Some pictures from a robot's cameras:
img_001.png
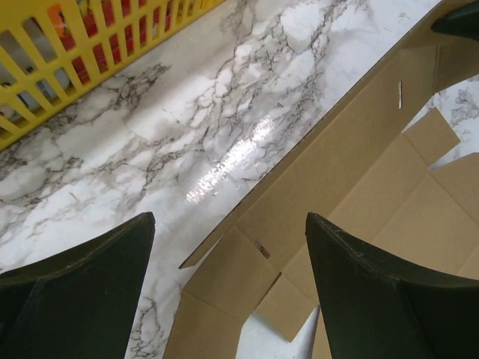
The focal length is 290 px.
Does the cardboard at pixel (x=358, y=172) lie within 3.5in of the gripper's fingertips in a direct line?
No
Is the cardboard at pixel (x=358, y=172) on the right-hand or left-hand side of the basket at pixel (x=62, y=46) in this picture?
Right
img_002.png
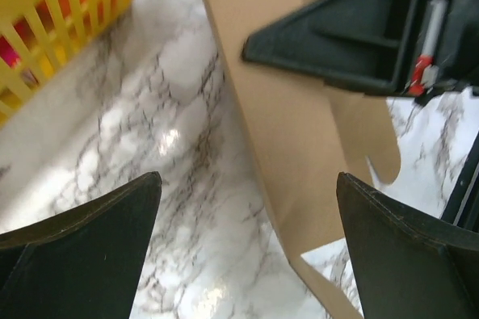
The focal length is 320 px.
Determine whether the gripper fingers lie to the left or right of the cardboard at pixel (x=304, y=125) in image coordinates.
Left
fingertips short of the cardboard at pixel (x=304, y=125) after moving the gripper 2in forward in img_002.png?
No
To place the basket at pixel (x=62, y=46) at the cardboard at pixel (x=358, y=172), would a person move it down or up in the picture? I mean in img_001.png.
Down
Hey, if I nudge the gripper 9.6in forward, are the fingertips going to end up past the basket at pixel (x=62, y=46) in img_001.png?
Yes
